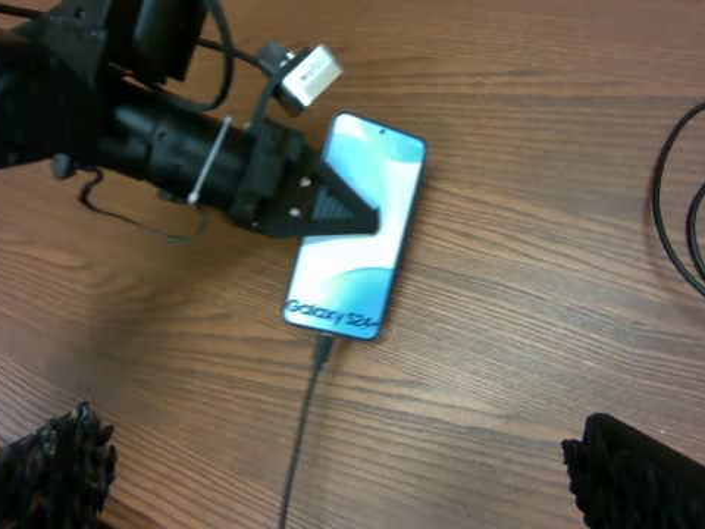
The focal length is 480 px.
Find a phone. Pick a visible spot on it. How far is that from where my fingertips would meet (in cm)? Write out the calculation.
Where the fingertips would meet: pixel (350, 437), depth ≈ 9.5 cm
Phone: pixel (347, 263), depth ≈ 36.0 cm
Ahead = object depth - fingertip depth = 36.0 - 9.5 = 26.5 cm
Right of the fingertips ≈ -0.3 cm
Down from the fingertips ≈ -3.4 cm
Distance = √(ahead² + right² + down²) = √(26.5² + (-0.3)² + (-3.4)²) = 26.7 cm
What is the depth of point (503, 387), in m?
0.35
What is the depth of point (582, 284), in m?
0.36
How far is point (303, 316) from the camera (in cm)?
35.9
